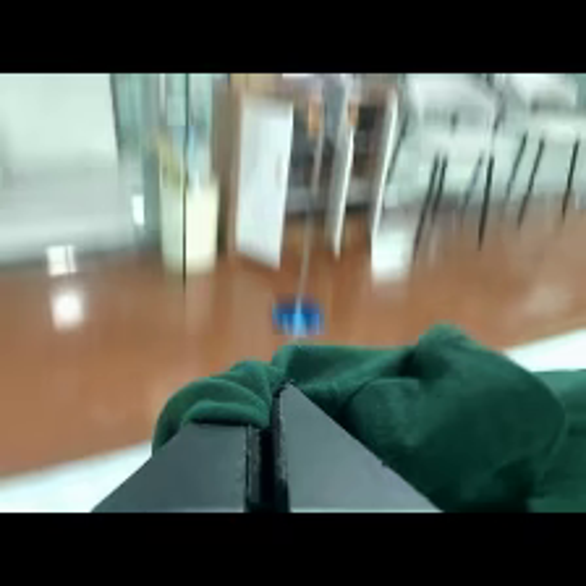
- Estimate the distance between the camera and the point at [129, 466]. I need it in cm.
- 89.3 cm
